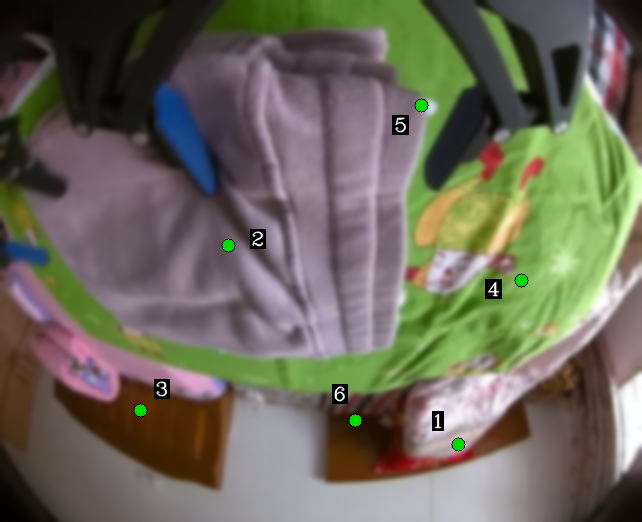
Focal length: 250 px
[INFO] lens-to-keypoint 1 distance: 838 mm.
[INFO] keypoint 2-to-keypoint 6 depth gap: 1140 mm.
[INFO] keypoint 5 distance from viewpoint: 65 mm.
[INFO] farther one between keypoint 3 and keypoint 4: Keypoint 3.
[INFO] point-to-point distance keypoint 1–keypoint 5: 1417 mm.
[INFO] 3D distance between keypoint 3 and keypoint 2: 1731 mm.
